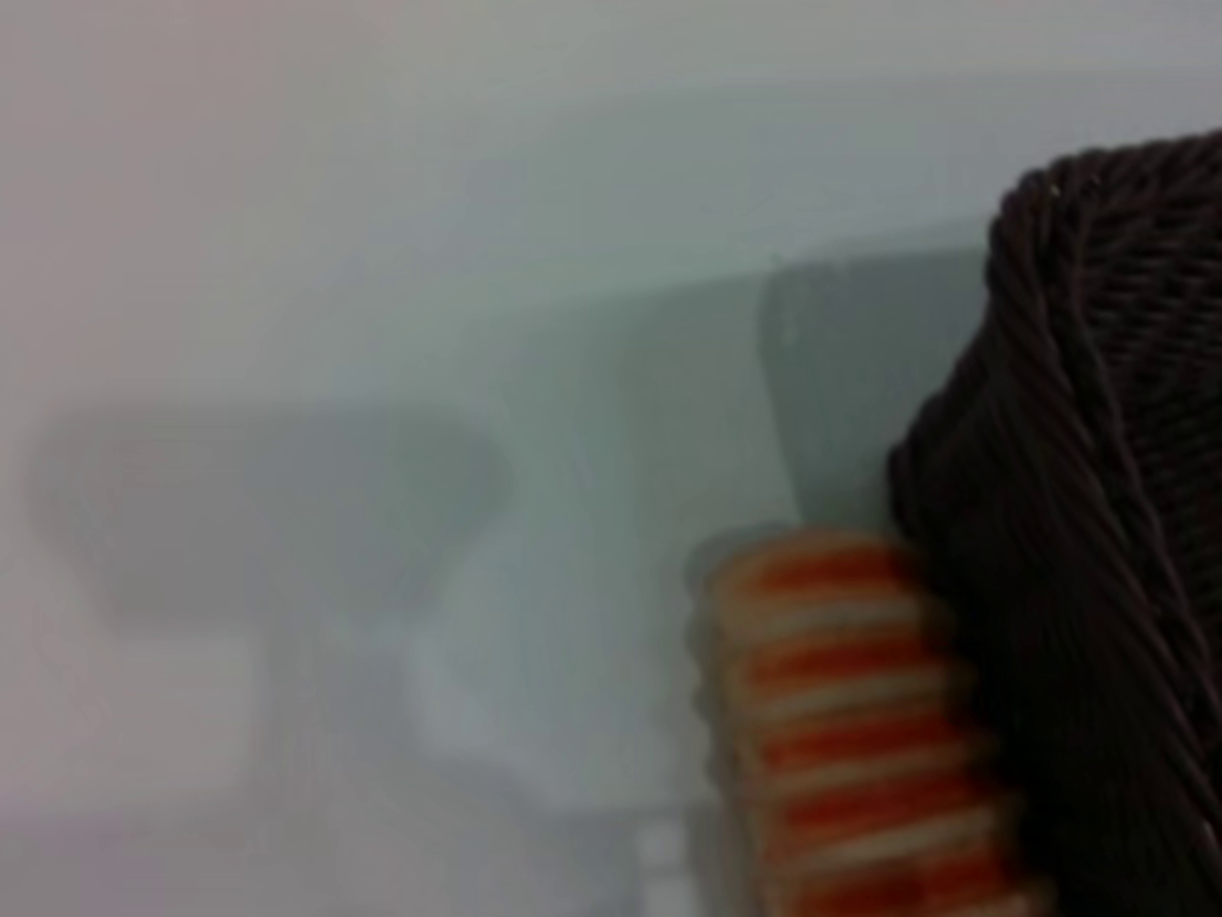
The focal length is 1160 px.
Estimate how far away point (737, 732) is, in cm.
25.5
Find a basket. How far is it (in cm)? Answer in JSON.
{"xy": [1058, 476], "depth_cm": 20.6}
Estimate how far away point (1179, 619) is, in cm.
19.4
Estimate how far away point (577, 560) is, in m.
0.273
